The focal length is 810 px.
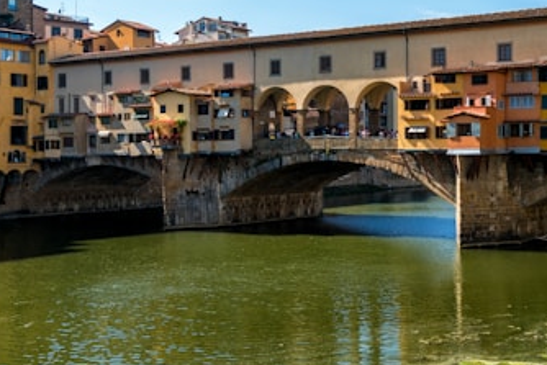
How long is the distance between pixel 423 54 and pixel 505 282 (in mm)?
17338

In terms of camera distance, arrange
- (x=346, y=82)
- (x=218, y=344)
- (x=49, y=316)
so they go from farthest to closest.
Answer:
(x=346, y=82) > (x=49, y=316) > (x=218, y=344)

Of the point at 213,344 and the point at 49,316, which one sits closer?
the point at 213,344

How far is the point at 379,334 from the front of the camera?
91.7 feet

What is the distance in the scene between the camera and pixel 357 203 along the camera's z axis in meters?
77.8

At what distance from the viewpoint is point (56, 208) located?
73.9 meters

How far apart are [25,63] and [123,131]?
13.0m

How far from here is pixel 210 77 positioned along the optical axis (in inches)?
2366

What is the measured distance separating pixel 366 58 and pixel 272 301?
22.3 meters

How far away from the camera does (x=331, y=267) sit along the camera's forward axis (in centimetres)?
4188

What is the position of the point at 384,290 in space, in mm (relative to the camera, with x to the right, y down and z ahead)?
(4853, 4720, 35562)

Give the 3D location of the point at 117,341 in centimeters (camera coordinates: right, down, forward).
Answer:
(-527, 537, 2868)

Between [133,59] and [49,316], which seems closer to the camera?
[49,316]

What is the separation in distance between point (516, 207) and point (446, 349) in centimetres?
2230

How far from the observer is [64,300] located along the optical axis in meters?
36.1

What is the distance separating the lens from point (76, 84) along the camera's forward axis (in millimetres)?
69154

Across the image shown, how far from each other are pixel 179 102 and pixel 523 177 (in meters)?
25.6

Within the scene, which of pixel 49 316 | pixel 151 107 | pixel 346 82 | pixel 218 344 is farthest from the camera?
pixel 151 107

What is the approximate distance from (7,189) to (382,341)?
5087cm

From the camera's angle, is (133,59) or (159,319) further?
(133,59)

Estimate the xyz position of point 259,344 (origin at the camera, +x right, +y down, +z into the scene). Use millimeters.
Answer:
(-425, 5331, 27368)

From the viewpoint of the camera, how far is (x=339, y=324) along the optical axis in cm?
2965

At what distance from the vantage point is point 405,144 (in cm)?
4856
